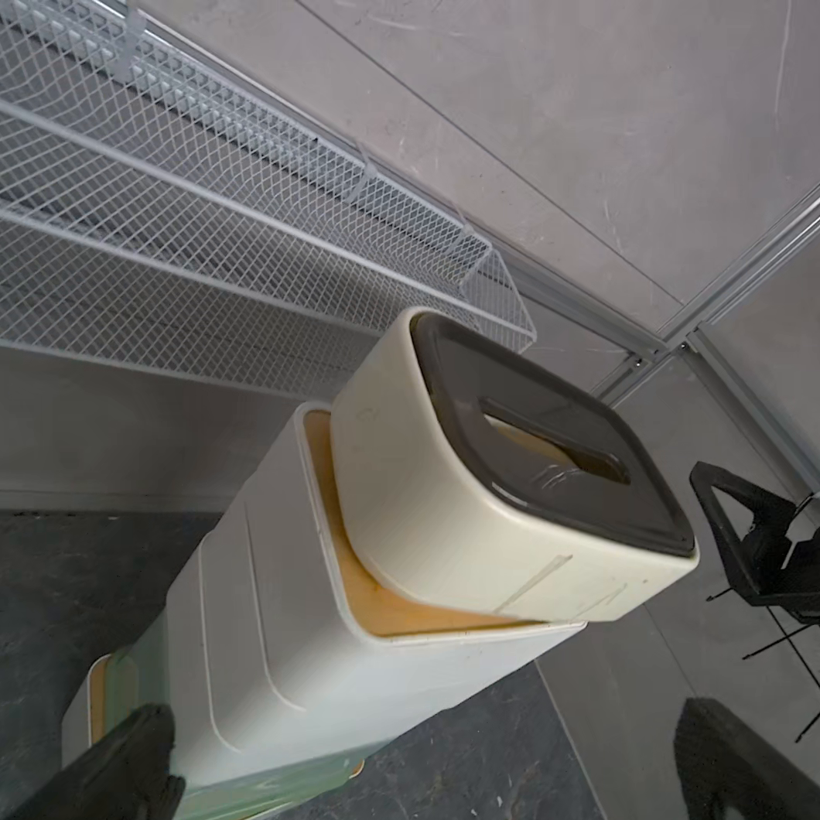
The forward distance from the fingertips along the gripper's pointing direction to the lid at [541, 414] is 18 cm.
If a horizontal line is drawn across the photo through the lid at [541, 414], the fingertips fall below it.
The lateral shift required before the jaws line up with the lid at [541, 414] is 6 cm right.
